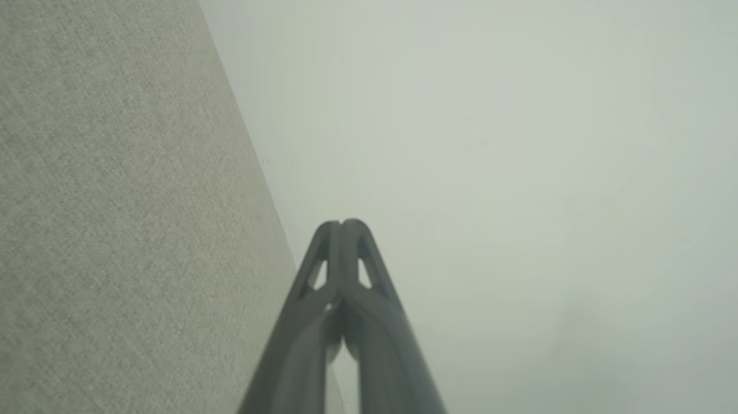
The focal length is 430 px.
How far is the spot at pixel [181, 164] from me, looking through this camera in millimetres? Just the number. 272
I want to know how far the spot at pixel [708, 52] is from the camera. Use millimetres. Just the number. 579
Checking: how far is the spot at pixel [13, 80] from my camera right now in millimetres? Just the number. 159
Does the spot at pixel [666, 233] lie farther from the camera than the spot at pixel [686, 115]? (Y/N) Y
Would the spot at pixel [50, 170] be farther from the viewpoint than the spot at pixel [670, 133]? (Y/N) N
